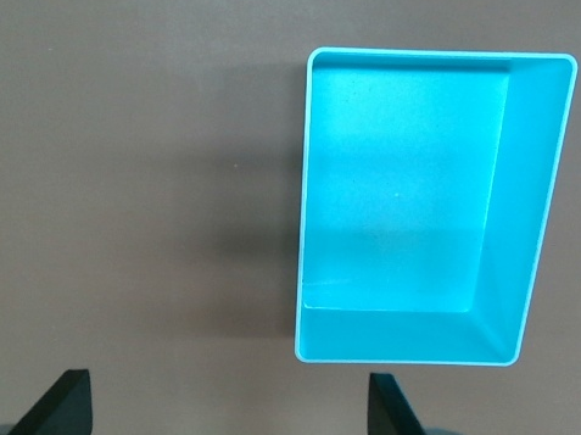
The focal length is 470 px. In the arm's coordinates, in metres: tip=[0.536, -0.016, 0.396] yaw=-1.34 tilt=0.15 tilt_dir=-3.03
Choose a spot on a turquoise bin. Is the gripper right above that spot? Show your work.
Turquoise bin: pixel (431, 149)
Going straight down, the gripper lands at: (258, 175)
Offset right in the image ~ 0.199 m
Offset up in the image ~ 0.028 m
Image right, in the arm's axes = (cos(yaw), sin(yaw)) = (cos(-1.34), sin(-1.34)) = (0.229, -0.973)
Image up, in the arm's axes = (-sin(yaw), cos(yaw)) = (0.973, 0.229)
Move = offset right * image right + offset up * image up = 0.199 * (0.229, -0.973) + 0.028 * (0.973, 0.229) = (0.073, -0.187) m
New position = tip + move = (0.536, -0.016) + (0.073, -0.187) = (0.609, -0.203) m
Length of the move = sqrt(0.073**2 + (-0.187)**2) = 0.201 m
Lined up (within 0.02 m)? 0.201 >= 0.02, so no
